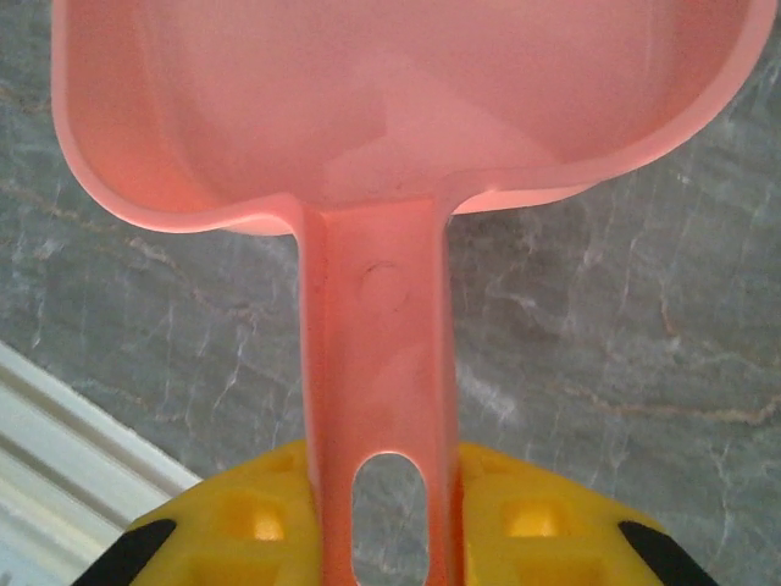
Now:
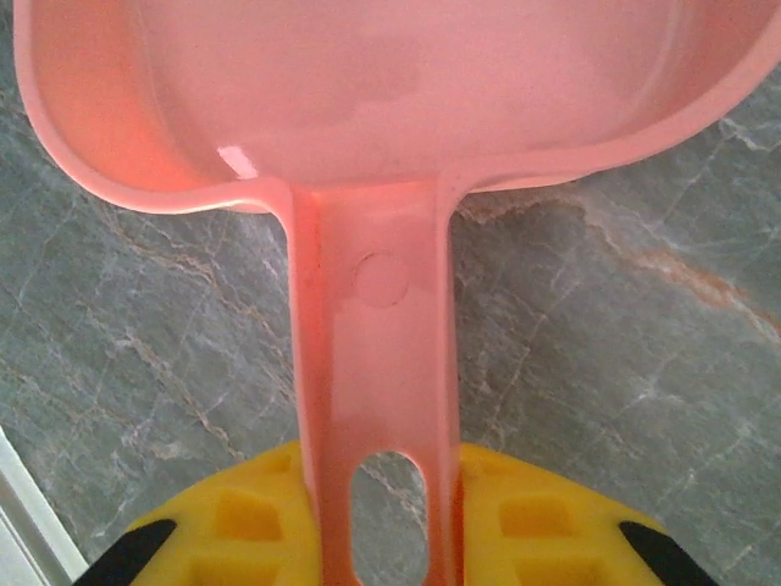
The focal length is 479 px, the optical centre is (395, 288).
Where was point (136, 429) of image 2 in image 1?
[18, 245]
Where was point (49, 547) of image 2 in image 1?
[13, 372]
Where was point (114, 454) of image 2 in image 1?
[15, 274]
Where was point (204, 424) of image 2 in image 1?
[58, 214]
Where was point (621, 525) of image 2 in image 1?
on the gripper
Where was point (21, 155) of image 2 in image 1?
out of view
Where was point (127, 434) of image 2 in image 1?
[15, 253]
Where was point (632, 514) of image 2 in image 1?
on the gripper
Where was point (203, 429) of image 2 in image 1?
[59, 218]
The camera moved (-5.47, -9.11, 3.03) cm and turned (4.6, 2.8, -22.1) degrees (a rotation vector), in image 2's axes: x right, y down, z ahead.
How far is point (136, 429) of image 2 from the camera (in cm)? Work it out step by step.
Match in image 1: (18, 245)
Lens distortion: small
Corrected for the turn = (18, 245) rotated by (-4.6, -2.8, 22.1) degrees = (24, 136)
Parallax in y = 136 - 429 = -293 px
Pixels from centre = 136 - 288 = -152 px
Depth = (focal length * move down - pixels from centre * move ahead) / parallax = (479 * (-9.11) - (-152) * 3.03) / (-293) = (-4363.69 - (-460.56)) / (-293) = -3903.13 / (-293) = 13.3 cm
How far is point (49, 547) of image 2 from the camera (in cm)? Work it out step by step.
Match in image 1: (13, 372)
Lens distortion: small
Corrected for the turn = (13, 372) rotated by (-4.6, -2.8, 22.1) degrees = (-40, 253)
Parallax in y = 253 - 547 = -294 px
Pixels from centre = 253 - 288 = -35 px
Depth = (focal length * move down - pixels from centre * move ahead) / parallax = (479 * (-9.11) - (-35) * 3.03) / (-294) = (-4363.69 - (-106.05)) / (-294) = -4257.64 / (-294) = 14.5 cm
